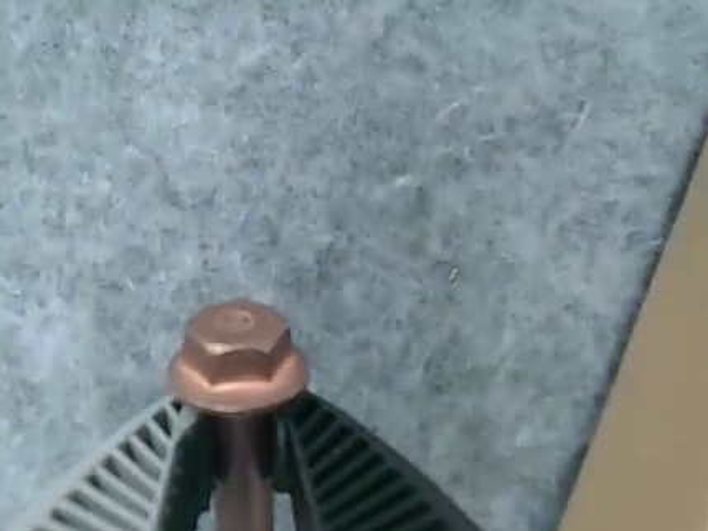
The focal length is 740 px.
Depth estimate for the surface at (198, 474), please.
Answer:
About 105 mm.
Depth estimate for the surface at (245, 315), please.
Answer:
About 106 mm.
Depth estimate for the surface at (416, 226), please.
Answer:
About 170 mm.
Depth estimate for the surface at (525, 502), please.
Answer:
About 160 mm.
